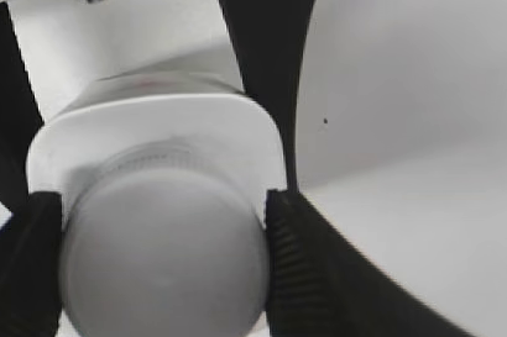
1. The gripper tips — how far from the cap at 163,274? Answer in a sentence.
The separation between the fingertips and the cap at 163,274 measures 2.3 centimeters.
